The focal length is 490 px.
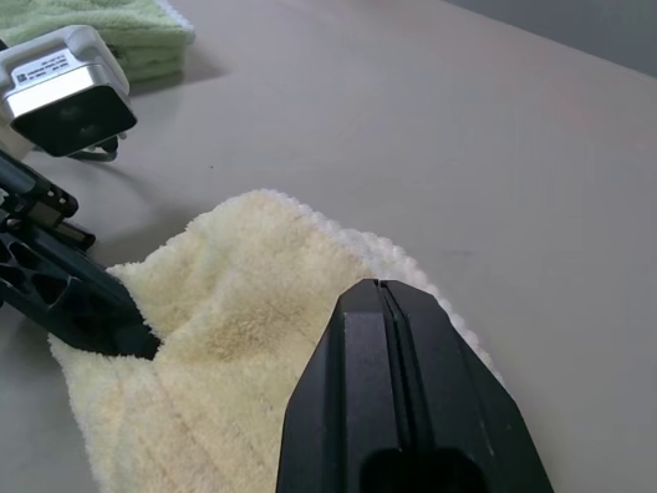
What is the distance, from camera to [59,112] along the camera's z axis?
0.194 m

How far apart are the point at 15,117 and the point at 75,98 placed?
0.077 ft

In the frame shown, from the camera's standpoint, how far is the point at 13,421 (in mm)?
172

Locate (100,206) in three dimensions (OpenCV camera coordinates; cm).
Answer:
(-12.4, -2.2, 26.6)

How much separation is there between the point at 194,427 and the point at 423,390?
96 millimetres

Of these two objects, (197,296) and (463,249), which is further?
(463,249)

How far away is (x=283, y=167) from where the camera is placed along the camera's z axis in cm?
30.8

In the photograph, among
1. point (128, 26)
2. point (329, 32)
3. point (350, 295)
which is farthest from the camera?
point (329, 32)

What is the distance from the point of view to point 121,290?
0.181 meters

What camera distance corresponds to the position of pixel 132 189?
28.0cm

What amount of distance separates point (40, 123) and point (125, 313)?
0.086 metres

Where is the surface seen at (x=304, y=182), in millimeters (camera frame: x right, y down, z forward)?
(-15, -39, 297)

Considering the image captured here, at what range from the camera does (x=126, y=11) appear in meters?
0.391

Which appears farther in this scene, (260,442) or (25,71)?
(25,71)

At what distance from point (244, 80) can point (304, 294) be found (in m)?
0.309

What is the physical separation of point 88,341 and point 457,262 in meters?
0.173

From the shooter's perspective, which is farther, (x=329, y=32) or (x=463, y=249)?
(x=329, y=32)

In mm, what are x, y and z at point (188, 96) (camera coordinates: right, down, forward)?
(-109, -116, 379)

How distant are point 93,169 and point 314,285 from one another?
211 millimetres

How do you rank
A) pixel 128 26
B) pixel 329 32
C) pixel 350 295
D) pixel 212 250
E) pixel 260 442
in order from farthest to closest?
pixel 329 32
pixel 128 26
pixel 212 250
pixel 260 442
pixel 350 295

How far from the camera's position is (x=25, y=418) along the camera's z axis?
172mm

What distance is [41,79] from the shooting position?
19.5 cm

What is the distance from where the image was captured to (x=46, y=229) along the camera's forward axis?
195 mm
